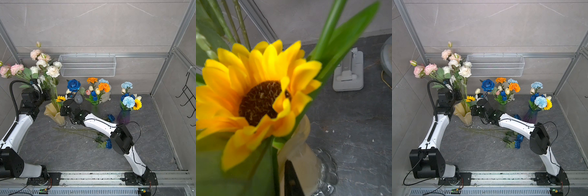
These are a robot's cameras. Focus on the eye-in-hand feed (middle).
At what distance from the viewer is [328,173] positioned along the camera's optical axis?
0.276 meters

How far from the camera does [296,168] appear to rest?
0.445ft

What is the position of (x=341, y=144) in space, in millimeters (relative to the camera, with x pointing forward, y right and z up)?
(288, 98, -91)

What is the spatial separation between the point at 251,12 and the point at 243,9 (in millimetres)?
33

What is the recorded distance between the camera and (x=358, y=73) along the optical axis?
12.65 inches

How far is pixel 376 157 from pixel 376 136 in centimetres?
3.5

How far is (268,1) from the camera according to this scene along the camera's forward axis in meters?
0.421

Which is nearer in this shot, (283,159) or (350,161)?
(283,159)

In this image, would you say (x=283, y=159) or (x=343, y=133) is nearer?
(x=283, y=159)

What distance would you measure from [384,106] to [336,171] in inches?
6.17

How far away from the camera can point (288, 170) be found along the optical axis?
0.082 m

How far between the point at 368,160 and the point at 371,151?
17 mm

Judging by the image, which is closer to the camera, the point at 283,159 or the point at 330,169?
the point at 283,159

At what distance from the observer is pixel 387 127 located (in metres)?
0.267

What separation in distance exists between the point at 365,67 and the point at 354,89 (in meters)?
0.064

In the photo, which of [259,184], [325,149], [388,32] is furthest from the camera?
[388,32]

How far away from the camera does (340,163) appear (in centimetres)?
27.5

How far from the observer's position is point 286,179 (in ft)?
0.252

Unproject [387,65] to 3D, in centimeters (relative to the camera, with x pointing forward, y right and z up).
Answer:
(26.9, 17.7, 5.9)

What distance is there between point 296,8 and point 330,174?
439 millimetres

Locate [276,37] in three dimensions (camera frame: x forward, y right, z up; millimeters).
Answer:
(553, -80, 253)

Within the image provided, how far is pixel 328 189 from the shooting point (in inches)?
10.41

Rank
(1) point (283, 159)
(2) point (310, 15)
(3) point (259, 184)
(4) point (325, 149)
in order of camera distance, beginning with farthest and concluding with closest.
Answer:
(2) point (310, 15), (4) point (325, 149), (1) point (283, 159), (3) point (259, 184)
